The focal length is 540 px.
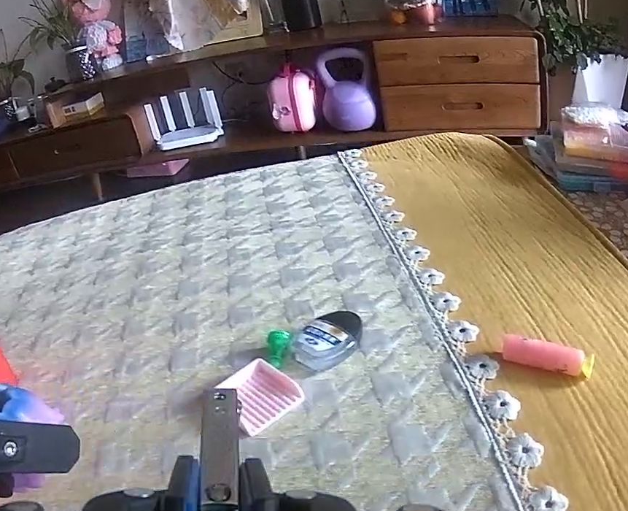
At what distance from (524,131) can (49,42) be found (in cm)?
176.3

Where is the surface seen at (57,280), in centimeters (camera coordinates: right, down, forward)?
(-25.3, 2.0, 50.0)

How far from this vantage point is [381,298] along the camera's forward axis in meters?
0.400

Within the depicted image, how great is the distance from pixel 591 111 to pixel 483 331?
0.371 metres

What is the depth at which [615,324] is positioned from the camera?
342mm

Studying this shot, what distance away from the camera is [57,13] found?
1.875m

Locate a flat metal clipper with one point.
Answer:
[219,444]

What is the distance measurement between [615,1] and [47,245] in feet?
5.794

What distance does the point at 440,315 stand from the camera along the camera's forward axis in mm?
373

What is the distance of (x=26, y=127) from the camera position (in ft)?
6.304

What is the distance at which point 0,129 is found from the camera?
1996 mm

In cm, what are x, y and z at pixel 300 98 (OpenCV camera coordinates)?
(-3.2, -50.3, 169.3)

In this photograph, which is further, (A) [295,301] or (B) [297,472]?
(A) [295,301]

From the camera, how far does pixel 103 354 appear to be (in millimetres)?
387

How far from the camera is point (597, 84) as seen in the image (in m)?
1.455

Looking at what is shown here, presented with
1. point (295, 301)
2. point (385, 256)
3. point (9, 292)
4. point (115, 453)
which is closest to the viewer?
point (115, 453)

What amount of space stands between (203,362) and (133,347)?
2.61 inches

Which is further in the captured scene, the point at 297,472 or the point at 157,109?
the point at 157,109
